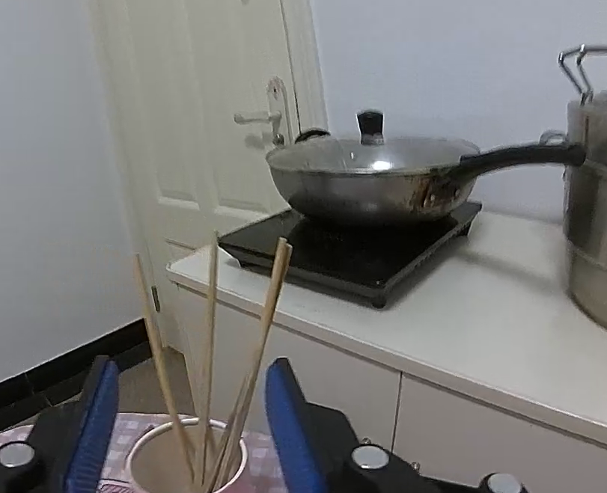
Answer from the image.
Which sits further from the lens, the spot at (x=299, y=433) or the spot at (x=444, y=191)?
The spot at (x=444, y=191)

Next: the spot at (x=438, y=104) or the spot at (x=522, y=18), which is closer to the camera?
The spot at (x=522, y=18)

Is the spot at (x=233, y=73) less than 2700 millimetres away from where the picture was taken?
Yes

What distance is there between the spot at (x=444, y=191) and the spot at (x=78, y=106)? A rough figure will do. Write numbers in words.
One thousand four hundred sixteen millimetres

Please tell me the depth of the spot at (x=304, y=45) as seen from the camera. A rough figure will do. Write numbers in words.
Nine hundred fifty-one millimetres

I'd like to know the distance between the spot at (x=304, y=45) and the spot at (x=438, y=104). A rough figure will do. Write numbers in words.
Three hundred twenty-nine millimetres

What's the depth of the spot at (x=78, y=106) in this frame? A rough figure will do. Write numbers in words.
One thousand four hundred seventy-eight millimetres

